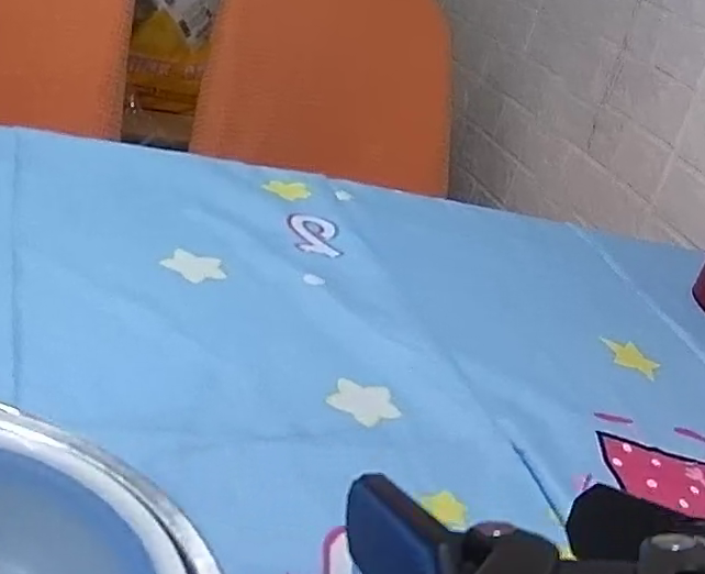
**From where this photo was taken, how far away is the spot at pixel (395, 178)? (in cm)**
116.0 cm

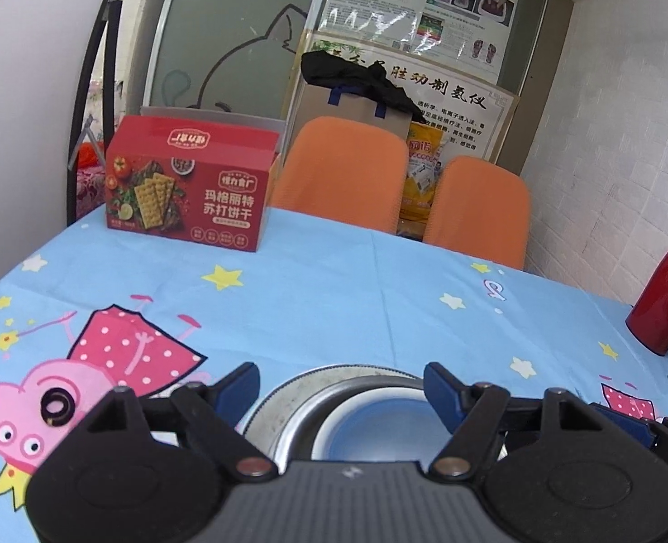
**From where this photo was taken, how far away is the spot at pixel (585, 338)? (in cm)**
43.7 cm

